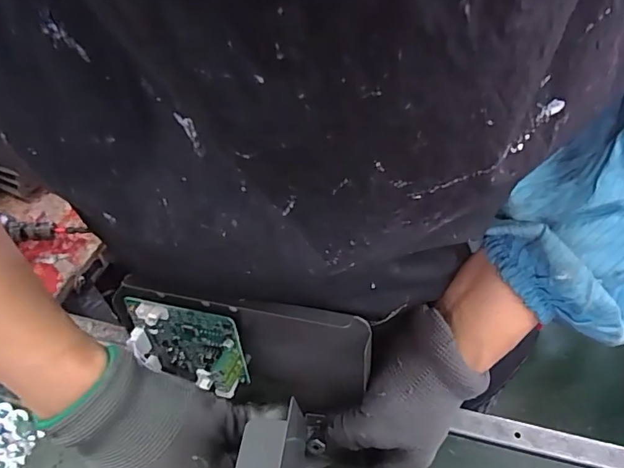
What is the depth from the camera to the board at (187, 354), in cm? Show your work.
Edges: (128, 336), (247, 364)
Actual span across the line of sight ≈ 7.5 cm
Apparent span = sqrt((247 - 128)^2 + (364 - 336)^2) = 122 px
Focal length ≈ 490 px
Depth = focal length * actual span / apparent span = 490 * 7.5 / 122 = 30.1 cm
